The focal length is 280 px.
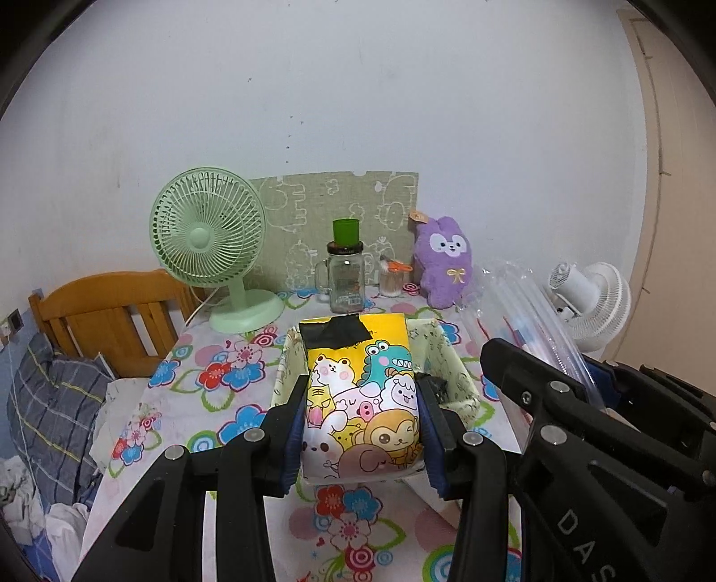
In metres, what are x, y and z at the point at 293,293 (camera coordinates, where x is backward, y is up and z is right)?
(-0.664, 0.050, -0.166)

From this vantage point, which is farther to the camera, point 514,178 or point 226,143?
point 514,178

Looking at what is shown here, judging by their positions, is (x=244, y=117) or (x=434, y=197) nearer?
(x=244, y=117)

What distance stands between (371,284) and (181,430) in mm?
535

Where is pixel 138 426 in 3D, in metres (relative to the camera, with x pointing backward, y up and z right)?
(-0.284, -0.169, -0.332)

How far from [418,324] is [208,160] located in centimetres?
58.5

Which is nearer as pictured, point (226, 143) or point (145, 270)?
point (226, 143)

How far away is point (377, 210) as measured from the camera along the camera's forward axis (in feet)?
2.02

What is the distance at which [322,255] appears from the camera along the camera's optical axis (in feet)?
2.15

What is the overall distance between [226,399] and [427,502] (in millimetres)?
303

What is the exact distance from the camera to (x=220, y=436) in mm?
299

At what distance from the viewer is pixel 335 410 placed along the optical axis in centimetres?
9.5

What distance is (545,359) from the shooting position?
0.10 meters

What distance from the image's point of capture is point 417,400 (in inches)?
3.95

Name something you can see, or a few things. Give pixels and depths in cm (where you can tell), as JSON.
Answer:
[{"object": "glass jar", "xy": [346, 277]}, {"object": "yellow cartoon-animal pack", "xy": [360, 398], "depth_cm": 9.8}, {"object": "wooden headboard", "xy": [112, 313]}, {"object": "pale green fabric storage box", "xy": [452, 358], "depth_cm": 29.2}, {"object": "green desk fan", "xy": [210, 241], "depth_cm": 37.9}]

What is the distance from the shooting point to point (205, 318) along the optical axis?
1.850ft

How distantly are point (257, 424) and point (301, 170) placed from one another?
20.39 inches

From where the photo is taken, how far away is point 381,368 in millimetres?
107
